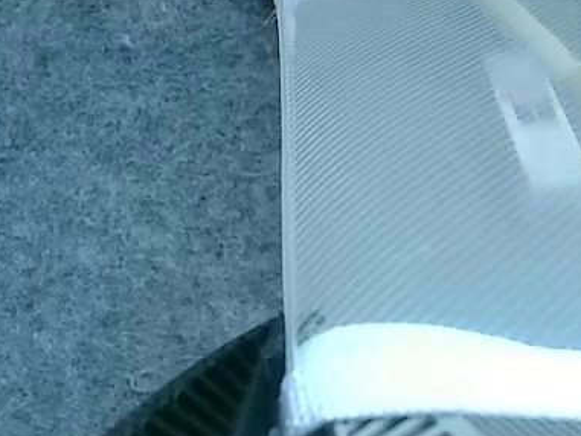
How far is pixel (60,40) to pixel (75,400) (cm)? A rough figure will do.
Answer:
14 centimetres
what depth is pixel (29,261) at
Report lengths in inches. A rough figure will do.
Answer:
11 inches
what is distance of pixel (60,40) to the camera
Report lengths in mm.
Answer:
279 millimetres
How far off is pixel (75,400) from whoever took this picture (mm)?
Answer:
260 millimetres
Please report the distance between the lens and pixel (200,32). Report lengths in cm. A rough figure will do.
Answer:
27 centimetres
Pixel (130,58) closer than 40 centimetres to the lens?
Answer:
yes
